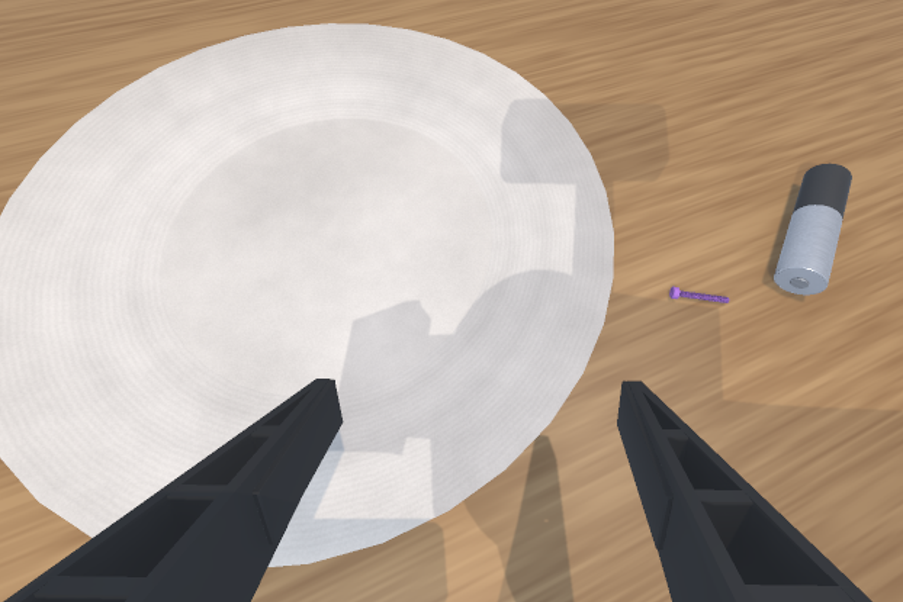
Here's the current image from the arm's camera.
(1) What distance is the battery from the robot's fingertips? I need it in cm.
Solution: 18.1 centimeters.
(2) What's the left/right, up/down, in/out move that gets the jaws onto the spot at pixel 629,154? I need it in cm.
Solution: 7.3 centimeters to the right, 4.9 centimeters up, 15.2 centimeters forward.
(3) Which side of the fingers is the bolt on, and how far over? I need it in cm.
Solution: 9.6 centimeters to the right.
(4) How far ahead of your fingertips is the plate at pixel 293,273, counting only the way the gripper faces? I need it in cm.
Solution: 8.0 centimeters.
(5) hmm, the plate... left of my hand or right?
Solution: Left.
